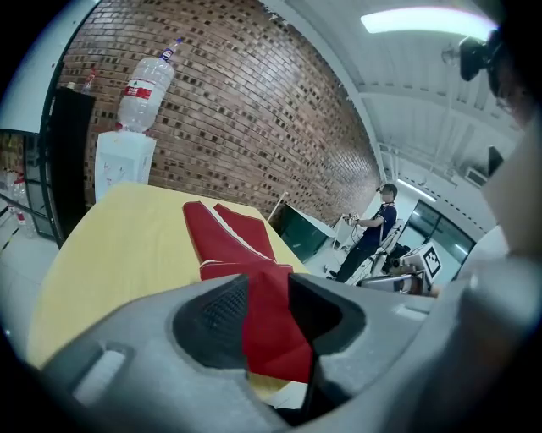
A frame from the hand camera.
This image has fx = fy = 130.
Question: Give the depth of the surface at (153, 249) relative to the camera. Use cm. No need to be exact. Write numbers in words.
Answer: Twenty centimetres.

Question: Depth reading at the surface at (193, 149)? Use cm. No need to be exact. Write numbers in words.
Answer: Eighty-nine centimetres.

Question: Tell me which of the surface at (241, 139) and the surface at (256, 243) sits nearer to the lens.
Answer: The surface at (256, 243).

Question: Which is the closer of the two, the surface at (216, 251) or the surface at (334, 214)?
Answer: The surface at (216, 251).

Question: What's the depth to the surface at (278, 124)? Use cm. No need to be exact. Write numbers in words.
Answer: One hundred twelve centimetres.

Question: What's the spatial distance between the surface at (278, 124) and the surface at (241, 139)? Use cm. No need to be exact. Write numbers in words.
Answer: Forty centimetres.

